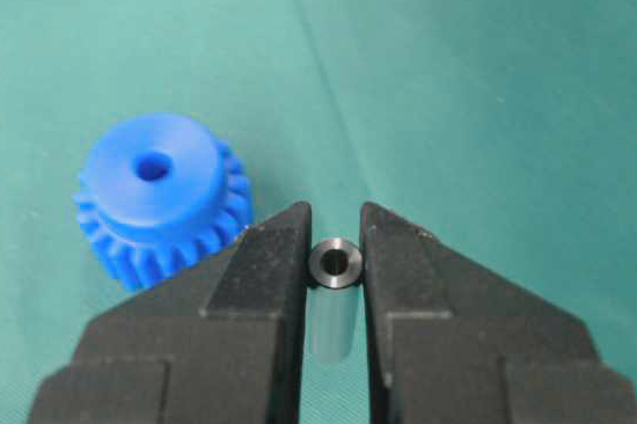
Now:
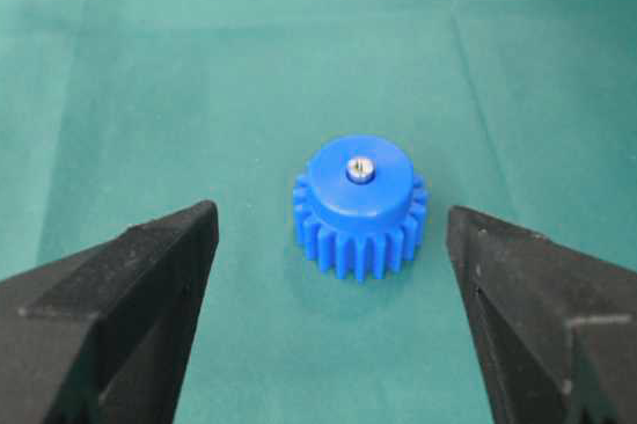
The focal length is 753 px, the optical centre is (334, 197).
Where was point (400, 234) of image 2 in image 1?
[214, 238]
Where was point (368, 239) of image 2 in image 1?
[174, 249]
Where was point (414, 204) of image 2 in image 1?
[230, 195]
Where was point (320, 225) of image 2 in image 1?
[110, 239]
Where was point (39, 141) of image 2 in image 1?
out of view
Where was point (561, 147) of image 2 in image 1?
[416, 95]
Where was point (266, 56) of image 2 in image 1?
[53, 16]
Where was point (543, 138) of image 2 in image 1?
[395, 86]
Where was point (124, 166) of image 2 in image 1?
out of view
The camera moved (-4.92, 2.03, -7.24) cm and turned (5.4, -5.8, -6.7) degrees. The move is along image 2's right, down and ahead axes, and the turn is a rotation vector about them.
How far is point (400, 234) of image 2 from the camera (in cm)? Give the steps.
Same point in image 1: (214, 238)
Lens distortion: small
With the camera's turn undone = (214, 238) rotated by (-5.4, 5.8, 6.7) degrees = (282, 299)
Parallax in x = 282 − 400 = -118 px
Pixels from centre = 282 − 334 = -52 px
Depth = (focal length × move right − pixels from centre × move ahead) / parallax = (753 × (-4.92) − (-52) × (-7.24)) / (-118) = (-3704.76 − 376.48) / (-118) = -4081.24 / (-118) = 34.6 cm
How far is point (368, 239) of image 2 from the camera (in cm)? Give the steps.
Same point in image 1: (174, 249)
Lens distortion: small
With the camera's turn undone = (174, 249) rotated by (-5.4, 5.8, 6.7) degrees = (242, 305)
Parallax in x = 242 − 368 = -126 px
Pixels from centre = 242 − 334 = -92 px
Depth = (focal length × move right − pixels from centre × move ahead) / parallax = (753 × (-4.92) − (-92) × (-7.24)) / (-126) = (-3704.76 − 666.08) / (-126) = -4370.84 / (-126) = 34.7 cm
